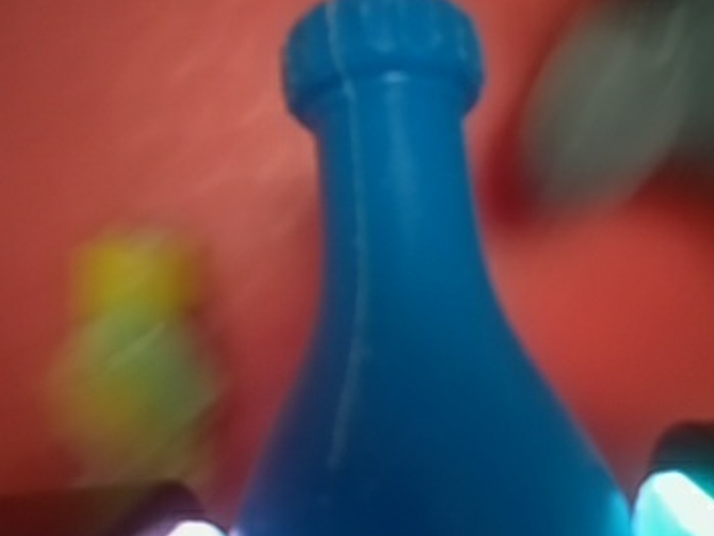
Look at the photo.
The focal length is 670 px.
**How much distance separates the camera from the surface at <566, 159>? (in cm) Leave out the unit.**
8.1

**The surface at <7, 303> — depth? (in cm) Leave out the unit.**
9.9

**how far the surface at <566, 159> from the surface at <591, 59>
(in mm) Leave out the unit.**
13

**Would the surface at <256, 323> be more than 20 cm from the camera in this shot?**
no

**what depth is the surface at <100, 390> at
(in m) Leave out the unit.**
0.092

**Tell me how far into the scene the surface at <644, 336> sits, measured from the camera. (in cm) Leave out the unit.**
10.6

